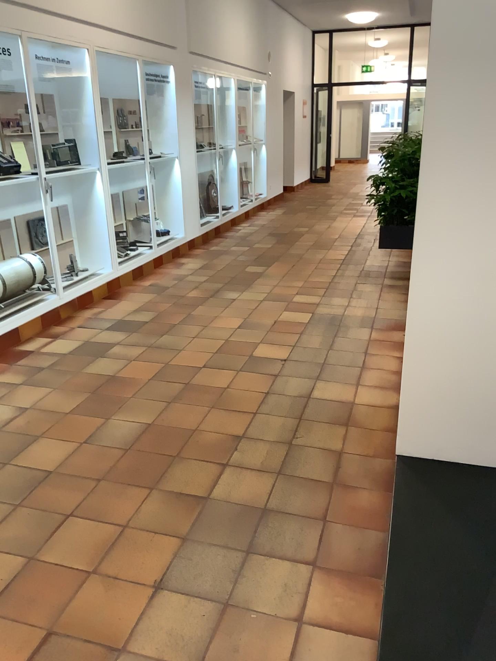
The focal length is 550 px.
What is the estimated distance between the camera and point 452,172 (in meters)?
2.12

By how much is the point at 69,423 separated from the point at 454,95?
7.72ft

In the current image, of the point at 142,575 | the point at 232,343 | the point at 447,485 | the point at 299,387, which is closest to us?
the point at 142,575

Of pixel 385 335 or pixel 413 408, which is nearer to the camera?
pixel 413 408

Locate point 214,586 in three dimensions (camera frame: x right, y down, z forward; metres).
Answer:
(-0.11, 0.89, 1.86)

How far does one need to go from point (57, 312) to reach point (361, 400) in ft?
8.82

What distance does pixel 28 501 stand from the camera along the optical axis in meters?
2.30

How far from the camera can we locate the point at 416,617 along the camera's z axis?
1742 millimetres

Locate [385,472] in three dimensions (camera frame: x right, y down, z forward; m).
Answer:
(0.62, 0.67, 2.46)

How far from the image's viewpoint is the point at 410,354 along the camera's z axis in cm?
241

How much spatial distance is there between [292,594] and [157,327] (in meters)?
2.68

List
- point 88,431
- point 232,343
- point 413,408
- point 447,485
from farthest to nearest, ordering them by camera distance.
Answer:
point 232,343 → point 88,431 → point 413,408 → point 447,485

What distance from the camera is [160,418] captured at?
9.59ft

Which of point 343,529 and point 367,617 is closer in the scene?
point 367,617

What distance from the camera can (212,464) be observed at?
2.53m

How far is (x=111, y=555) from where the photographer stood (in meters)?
2.00

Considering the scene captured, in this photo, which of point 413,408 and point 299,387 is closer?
point 413,408

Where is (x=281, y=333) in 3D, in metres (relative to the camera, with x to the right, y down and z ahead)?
(0.26, 0.07, 4.05)

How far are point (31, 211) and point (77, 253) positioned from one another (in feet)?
1.90

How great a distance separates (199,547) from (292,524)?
373 millimetres

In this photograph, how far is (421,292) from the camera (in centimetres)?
229

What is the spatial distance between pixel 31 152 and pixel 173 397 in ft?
8.15

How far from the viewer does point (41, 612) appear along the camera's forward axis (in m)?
1.77
